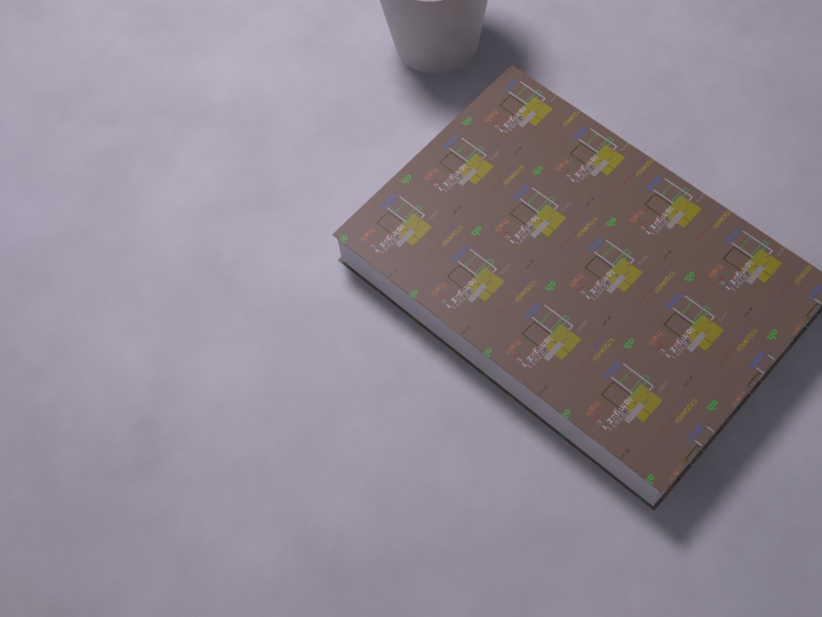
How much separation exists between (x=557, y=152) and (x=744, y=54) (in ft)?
0.545

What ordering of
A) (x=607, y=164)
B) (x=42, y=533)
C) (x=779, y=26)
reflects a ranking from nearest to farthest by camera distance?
(x=42, y=533)
(x=607, y=164)
(x=779, y=26)

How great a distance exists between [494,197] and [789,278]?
17.8 centimetres

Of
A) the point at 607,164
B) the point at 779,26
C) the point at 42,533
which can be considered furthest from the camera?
the point at 779,26

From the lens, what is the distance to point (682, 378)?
0.654m

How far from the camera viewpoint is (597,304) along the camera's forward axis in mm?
678

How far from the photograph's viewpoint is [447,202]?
71.5 cm

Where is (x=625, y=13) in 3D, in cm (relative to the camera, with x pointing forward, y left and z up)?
(81.5, -14.7, 20.3)

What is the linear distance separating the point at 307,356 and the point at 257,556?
0.405ft

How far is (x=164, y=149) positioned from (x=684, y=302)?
1.152ft

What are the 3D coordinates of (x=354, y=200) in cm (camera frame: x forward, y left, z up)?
(75.7, 3.6, 6.9)

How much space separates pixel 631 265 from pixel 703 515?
0.147m

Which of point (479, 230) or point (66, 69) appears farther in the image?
point (66, 69)

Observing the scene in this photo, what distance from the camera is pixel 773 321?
66.7cm

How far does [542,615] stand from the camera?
2.070 feet

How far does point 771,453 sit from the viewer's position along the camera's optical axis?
66.5 cm

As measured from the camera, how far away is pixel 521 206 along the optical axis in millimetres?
710

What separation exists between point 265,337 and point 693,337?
25.2 centimetres

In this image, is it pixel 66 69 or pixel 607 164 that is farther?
pixel 66 69

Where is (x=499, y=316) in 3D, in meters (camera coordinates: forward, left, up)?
(0.678, -0.051, -0.005)

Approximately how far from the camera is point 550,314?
677mm

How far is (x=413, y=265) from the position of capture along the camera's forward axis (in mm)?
696
